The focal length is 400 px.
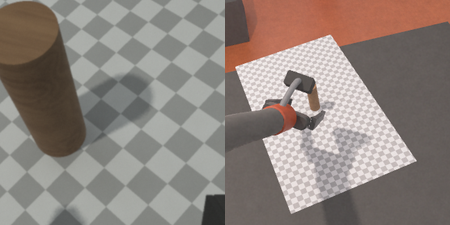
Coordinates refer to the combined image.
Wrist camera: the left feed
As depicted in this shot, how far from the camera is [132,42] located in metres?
0.240

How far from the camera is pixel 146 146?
208mm

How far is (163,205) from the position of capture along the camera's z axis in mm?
194

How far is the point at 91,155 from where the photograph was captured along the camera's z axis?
208mm

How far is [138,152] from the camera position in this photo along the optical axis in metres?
0.207

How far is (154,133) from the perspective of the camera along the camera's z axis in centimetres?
21.2

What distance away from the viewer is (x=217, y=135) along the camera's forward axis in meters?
0.209
